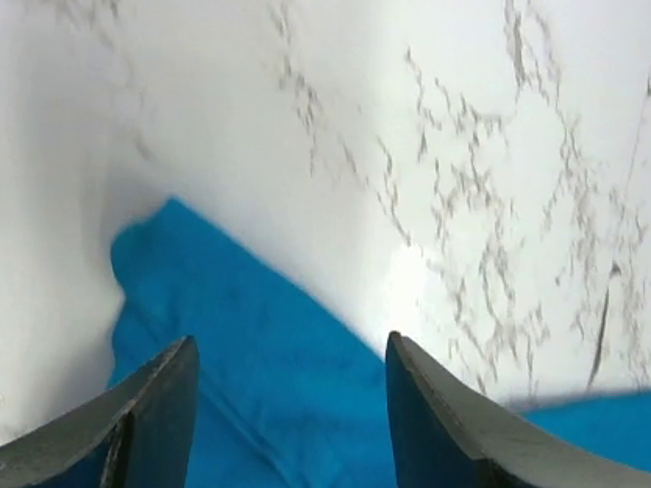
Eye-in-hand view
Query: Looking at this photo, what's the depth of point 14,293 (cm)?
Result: 18.1 cm.
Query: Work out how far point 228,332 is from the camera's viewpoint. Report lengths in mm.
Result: 205 mm.
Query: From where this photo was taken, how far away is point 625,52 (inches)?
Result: 10.9 in.
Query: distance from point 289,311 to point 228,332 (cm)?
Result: 2.3 cm.
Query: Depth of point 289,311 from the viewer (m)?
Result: 0.214 m.
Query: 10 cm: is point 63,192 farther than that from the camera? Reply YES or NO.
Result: YES.
